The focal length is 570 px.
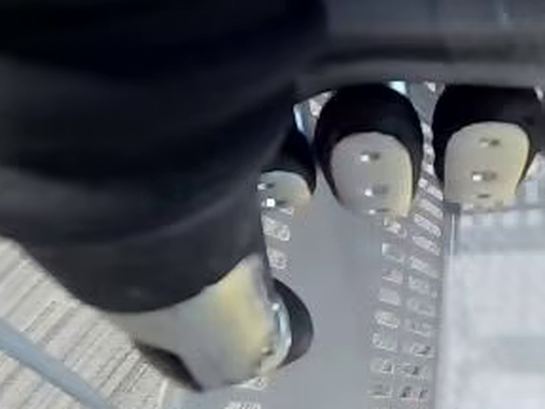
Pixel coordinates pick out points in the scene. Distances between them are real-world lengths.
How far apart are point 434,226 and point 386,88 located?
0.941 feet

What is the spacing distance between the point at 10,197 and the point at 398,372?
11.40 inches

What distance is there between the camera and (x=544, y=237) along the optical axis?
13.72 inches

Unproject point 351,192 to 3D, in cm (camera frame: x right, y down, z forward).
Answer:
(1.5, -0.2, 10.7)

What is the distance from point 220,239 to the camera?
0.08 m

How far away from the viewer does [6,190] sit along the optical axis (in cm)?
6.7

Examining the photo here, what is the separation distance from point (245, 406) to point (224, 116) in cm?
18.6

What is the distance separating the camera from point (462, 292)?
368 millimetres

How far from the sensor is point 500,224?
36.8cm

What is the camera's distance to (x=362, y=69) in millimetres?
78

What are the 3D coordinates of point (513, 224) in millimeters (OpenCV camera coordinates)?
(161, 13, 363)

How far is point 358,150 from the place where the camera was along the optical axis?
96mm

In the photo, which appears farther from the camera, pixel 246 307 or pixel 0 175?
pixel 246 307

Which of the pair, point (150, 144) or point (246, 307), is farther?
point (246, 307)

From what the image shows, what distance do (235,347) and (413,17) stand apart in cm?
5.9

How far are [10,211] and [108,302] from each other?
20 millimetres

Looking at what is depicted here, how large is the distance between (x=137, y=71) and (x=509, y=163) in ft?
0.22

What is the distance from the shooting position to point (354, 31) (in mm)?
74

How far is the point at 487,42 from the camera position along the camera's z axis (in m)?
0.07

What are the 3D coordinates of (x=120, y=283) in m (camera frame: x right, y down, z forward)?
(-0.019, 0.010, 0.078)
